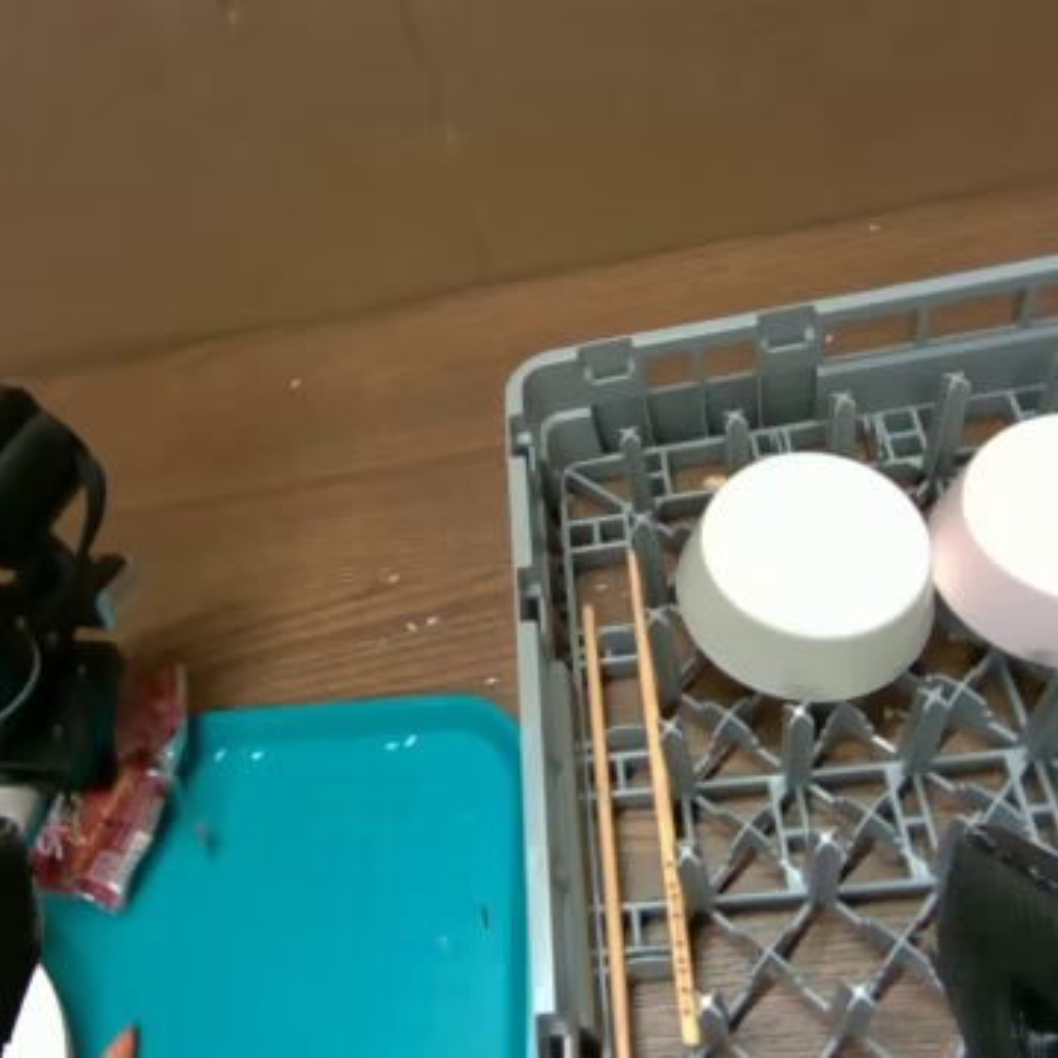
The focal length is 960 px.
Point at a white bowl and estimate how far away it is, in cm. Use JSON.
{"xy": [803, 571], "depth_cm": 41.2}
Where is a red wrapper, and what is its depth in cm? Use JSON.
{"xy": [98, 827], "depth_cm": 51.3}
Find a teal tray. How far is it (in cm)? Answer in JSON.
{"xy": [312, 936], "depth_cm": 47.2}
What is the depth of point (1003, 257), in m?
0.610
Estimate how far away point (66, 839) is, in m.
0.511
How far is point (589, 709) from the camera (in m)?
0.497
